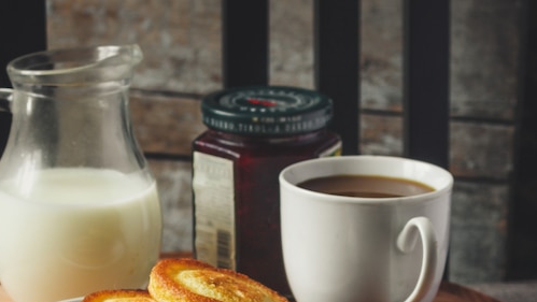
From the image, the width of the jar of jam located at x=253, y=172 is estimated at 9 centimeters.
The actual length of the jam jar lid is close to 8 centimeters.
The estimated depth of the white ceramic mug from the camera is 94 centimeters.
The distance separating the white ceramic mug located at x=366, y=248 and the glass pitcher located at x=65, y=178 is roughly 19 centimeters.
